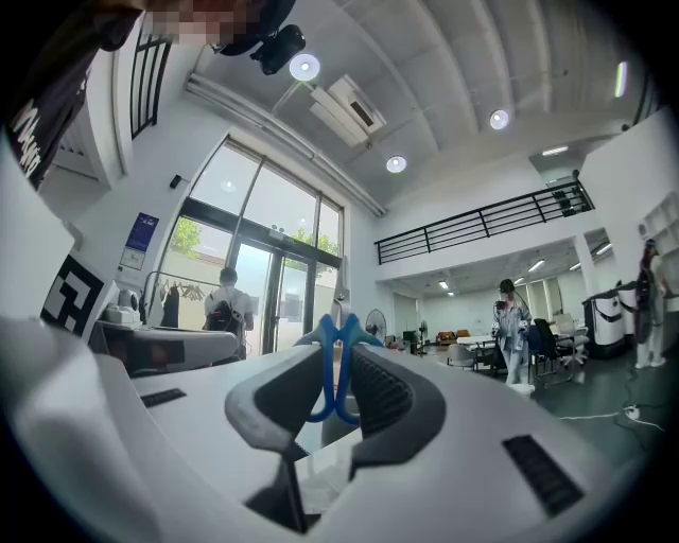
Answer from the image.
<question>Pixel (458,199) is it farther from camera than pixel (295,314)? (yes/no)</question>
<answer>Yes.</answer>
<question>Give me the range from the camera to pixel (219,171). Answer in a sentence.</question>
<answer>It's about 2.19 m away.</answer>
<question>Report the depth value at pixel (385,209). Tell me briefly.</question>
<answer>About 5.00 m from the camera.</answer>
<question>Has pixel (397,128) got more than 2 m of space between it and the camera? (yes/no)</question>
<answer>Yes.</answer>
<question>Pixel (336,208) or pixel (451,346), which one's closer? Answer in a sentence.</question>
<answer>It looks like pixel (451,346) is nearer.</answer>
